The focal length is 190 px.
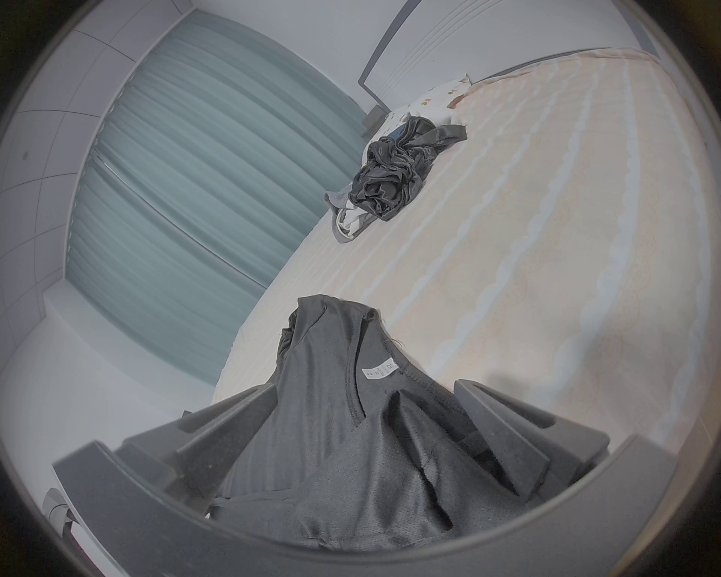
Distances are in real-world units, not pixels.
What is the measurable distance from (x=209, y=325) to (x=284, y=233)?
4.079 ft

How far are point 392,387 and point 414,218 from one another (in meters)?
0.253

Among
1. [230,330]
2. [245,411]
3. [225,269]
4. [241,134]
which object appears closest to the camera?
[245,411]

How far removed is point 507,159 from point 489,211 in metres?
0.108

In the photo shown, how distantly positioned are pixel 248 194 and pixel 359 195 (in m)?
1.406

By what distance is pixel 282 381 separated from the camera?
309 millimetres

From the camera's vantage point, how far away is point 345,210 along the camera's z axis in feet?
1.491

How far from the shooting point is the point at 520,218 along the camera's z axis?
147 mm

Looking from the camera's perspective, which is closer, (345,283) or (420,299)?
(420,299)

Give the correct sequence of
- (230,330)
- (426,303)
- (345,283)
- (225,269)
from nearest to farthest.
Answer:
1. (426,303)
2. (345,283)
3. (225,269)
4. (230,330)

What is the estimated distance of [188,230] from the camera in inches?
49.78

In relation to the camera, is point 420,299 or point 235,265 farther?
point 235,265

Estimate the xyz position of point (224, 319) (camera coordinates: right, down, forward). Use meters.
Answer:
(-1.347, 0.301, 1.678)

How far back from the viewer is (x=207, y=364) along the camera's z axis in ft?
5.984

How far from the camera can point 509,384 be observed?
9.5 centimetres

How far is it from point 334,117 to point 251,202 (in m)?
0.955

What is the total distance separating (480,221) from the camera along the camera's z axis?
0.187m

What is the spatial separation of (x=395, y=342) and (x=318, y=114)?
1.782 meters

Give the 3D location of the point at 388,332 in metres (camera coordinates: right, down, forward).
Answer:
(0.030, 0.047, 0.207)

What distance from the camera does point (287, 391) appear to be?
0.281 metres

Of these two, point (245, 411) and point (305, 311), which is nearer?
point (245, 411)

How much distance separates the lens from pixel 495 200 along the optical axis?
0.600ft

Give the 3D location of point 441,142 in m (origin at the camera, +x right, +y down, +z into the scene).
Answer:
(0.182, -0.327, 0.352)
